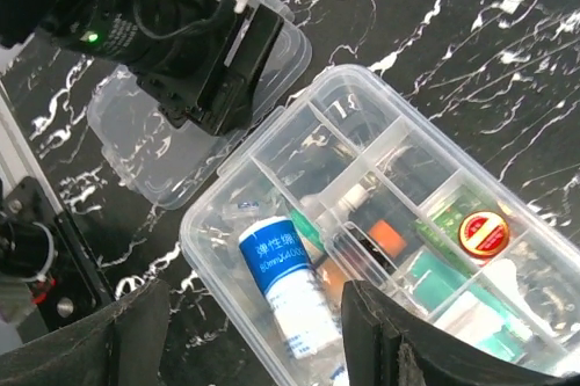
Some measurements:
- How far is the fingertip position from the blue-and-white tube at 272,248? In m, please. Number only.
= 0.115
